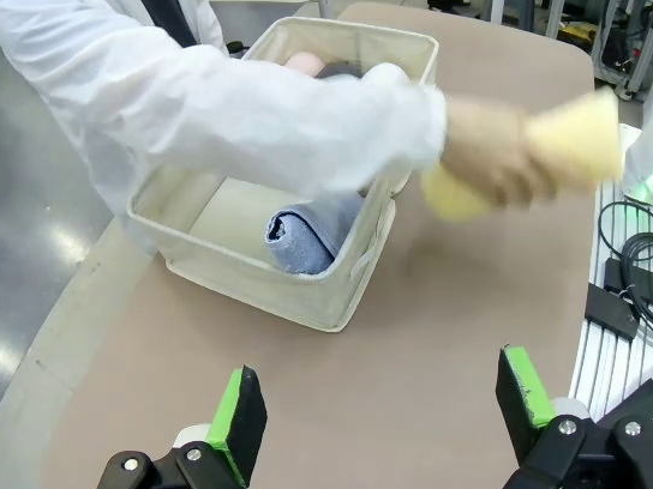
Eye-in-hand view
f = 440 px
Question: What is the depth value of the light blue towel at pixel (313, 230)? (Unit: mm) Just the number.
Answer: 422

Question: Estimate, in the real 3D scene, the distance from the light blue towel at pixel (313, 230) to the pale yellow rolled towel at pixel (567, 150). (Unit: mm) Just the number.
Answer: 255

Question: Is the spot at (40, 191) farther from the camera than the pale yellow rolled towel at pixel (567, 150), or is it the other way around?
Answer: spot at (40, 191)

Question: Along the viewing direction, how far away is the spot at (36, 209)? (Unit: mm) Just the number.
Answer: 1942

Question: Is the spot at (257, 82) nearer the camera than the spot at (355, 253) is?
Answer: Yes.

